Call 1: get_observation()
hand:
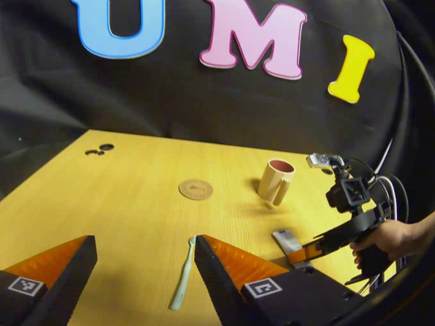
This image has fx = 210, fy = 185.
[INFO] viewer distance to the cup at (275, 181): 52.0 cm.
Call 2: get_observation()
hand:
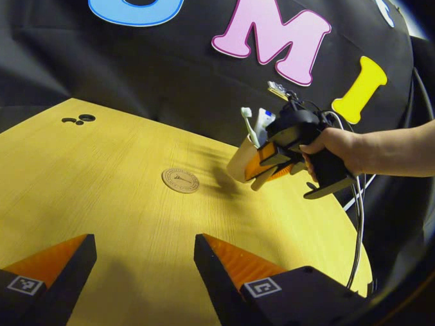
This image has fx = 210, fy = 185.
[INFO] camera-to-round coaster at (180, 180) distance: 46.2 cm.
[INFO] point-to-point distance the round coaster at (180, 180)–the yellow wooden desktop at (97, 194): 19.7 cm.
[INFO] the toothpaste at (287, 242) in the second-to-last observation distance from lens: 40.9 cm.
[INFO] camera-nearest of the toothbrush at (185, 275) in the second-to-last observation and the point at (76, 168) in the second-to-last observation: The toothbrush at (185, 275) in the second-to-last observation.
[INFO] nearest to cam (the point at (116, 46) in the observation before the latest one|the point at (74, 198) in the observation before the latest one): The point at (74, 198) in the observation before the latest one.
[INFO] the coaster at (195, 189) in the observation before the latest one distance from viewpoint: 53.0 cm.
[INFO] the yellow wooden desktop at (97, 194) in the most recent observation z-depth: 30.9 cm.
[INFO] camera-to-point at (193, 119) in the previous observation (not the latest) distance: 69.7 cm.
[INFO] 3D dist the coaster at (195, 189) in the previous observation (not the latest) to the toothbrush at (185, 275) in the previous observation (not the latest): 27.0 cm.
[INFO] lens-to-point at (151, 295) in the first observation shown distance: 24.8 cm.
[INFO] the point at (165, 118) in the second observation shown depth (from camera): 65.2 cm.
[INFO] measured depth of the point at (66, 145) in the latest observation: 36.2 cm.
